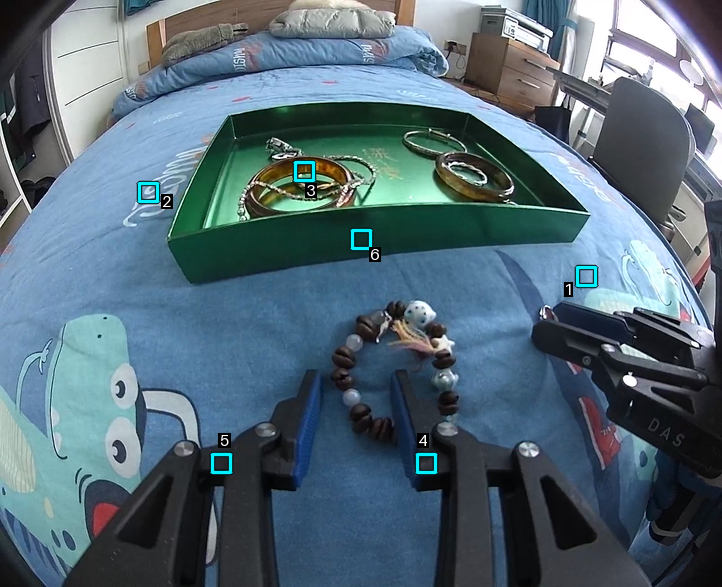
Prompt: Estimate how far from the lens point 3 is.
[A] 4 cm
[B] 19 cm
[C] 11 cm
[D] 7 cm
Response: [B] 19 cm

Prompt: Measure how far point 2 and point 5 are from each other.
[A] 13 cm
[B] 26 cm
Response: [B] 26 cm

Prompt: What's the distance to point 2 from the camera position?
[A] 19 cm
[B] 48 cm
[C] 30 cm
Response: [A] 19 cm

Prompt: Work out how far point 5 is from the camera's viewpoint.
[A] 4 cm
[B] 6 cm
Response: [B] 6 cm

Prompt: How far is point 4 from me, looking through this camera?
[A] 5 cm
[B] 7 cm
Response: [B] 7 cm

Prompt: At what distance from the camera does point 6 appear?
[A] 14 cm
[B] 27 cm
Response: [A] 14 cm

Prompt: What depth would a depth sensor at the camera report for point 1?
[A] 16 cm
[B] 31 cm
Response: [A] 16 cm

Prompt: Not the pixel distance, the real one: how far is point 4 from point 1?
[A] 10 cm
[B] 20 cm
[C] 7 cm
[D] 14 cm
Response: [B] 20 cm

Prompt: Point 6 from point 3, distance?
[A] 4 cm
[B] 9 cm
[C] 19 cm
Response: [B] 9 cm

